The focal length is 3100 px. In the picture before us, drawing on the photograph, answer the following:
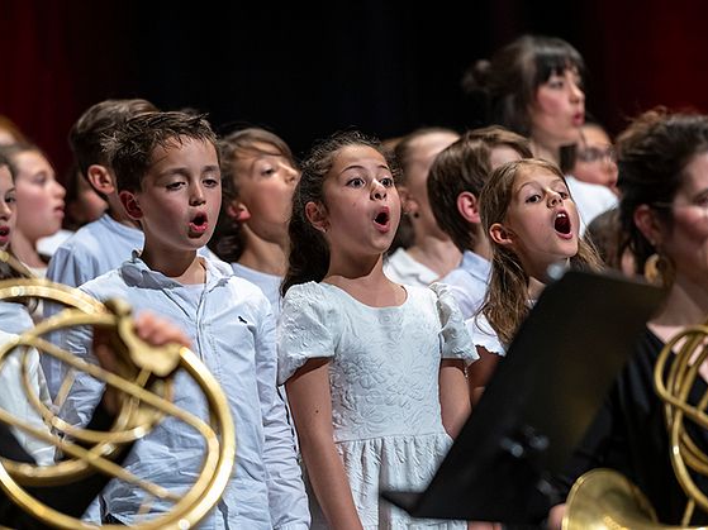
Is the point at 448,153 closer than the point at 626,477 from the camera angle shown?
No

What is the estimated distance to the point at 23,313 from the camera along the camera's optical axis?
21.2ft

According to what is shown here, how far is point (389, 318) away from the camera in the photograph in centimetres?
630

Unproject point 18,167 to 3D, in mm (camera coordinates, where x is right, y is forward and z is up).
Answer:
(-956, 8813, 278)

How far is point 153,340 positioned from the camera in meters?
4.03

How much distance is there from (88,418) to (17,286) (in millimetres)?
1641

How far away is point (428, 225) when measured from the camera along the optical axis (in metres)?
8.77

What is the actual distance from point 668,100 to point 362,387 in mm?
6689

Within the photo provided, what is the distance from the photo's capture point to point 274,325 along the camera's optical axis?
20.4ft

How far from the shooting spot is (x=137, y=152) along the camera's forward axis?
245 inches

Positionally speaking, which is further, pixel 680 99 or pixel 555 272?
pixel 680 99

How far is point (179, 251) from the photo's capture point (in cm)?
606

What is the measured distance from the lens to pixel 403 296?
254 inches

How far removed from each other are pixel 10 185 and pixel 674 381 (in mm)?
3024

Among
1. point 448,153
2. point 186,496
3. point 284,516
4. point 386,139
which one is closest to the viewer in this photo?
point 186,496

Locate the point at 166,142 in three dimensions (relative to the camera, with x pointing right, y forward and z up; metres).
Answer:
(-0.37, 6.14, 0.24)

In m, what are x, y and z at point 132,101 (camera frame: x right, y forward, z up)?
(-0.55, 7.73, 0.41)

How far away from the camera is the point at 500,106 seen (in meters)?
9.85

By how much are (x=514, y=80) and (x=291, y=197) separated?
8.25 ft

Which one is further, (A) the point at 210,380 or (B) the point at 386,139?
(B) the point at 386,139

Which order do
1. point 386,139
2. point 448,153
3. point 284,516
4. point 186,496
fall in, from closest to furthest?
1. point 186,496
2. point 284,516
3. point 448,153
4. point 386,139

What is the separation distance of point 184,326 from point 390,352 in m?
0.52

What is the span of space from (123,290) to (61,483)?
71.1 inches
